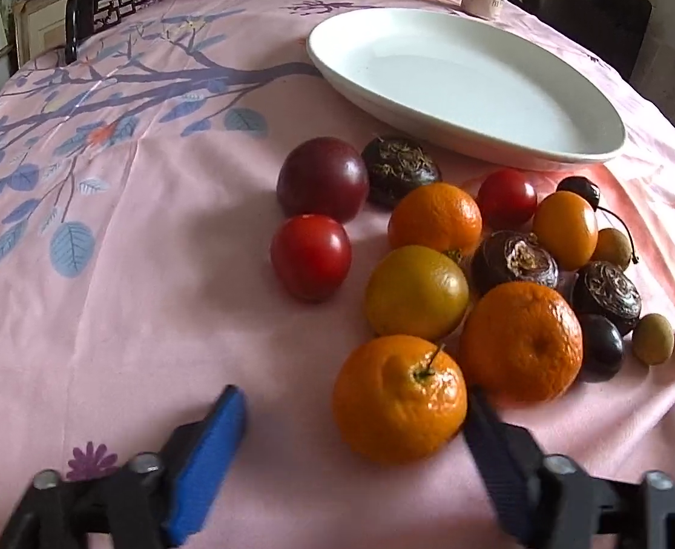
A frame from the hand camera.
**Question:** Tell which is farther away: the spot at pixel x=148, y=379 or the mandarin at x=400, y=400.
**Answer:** The spot at pixel x=148, y=379

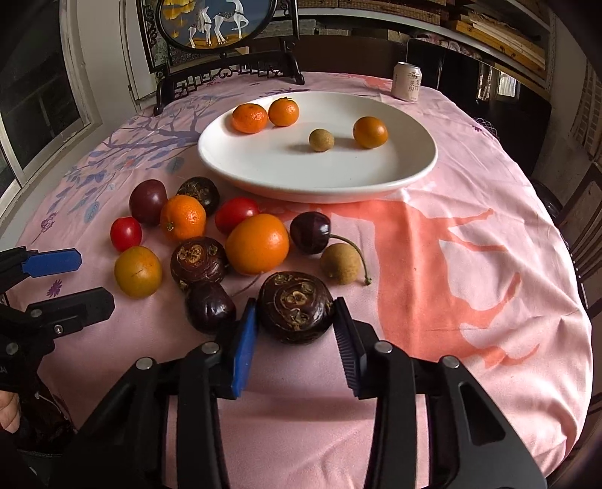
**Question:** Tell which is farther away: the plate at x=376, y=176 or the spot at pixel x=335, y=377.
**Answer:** The plate at x=376, y=176

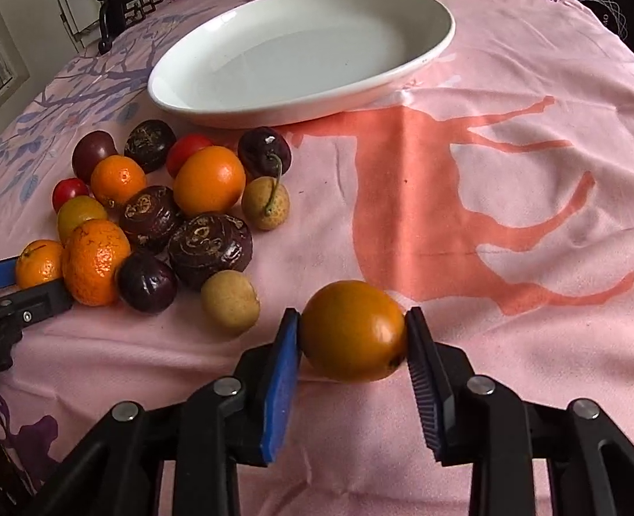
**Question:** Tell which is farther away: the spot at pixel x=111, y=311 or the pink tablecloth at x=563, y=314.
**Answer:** The spot at pixel x=111, y=311

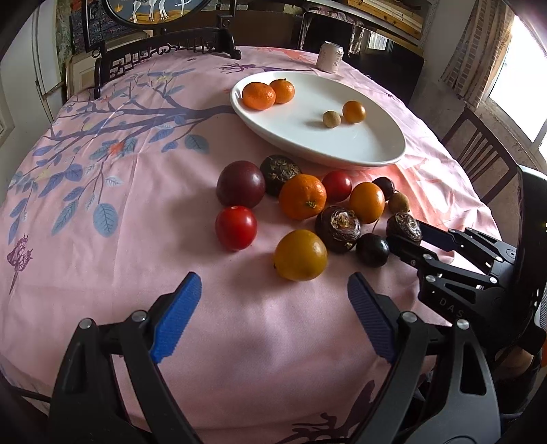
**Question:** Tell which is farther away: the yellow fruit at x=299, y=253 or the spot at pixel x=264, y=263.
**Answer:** The spot at pixel x=264, y=263

